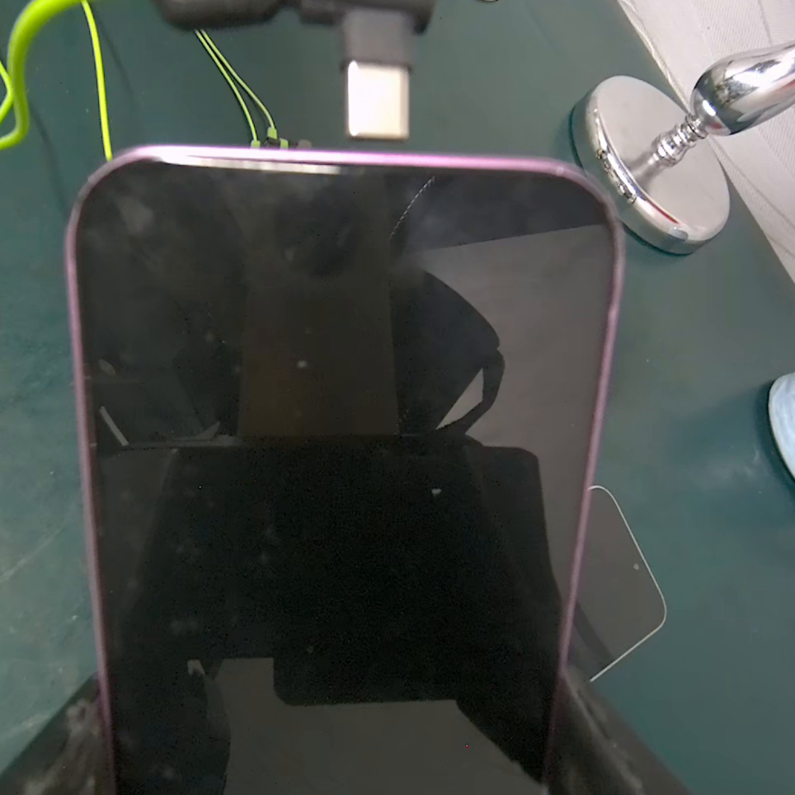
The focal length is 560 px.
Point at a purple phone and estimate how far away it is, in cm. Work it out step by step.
Location: (251, 435)
Edge pixels: (87, 520), (584, 520)
Size in the image = 584 - 87 = 497 px
True size: about 8.1 cm
Distance = focal length * true size / size in the image = 560 * 8.1 / 497 = 9.1 cm
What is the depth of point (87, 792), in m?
0.084
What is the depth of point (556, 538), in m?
0.093
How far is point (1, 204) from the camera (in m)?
0.236
